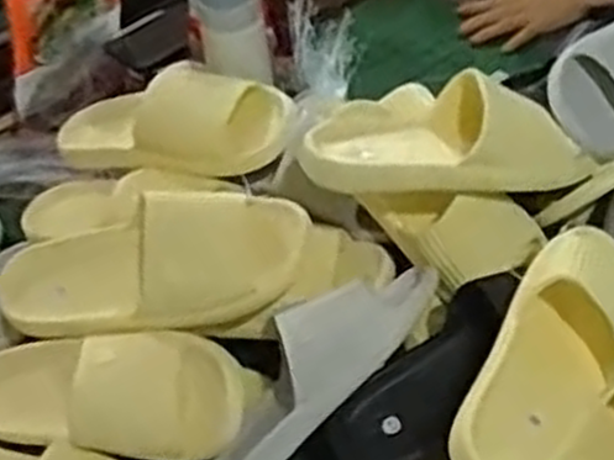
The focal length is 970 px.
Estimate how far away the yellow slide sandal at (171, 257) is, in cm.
83.4
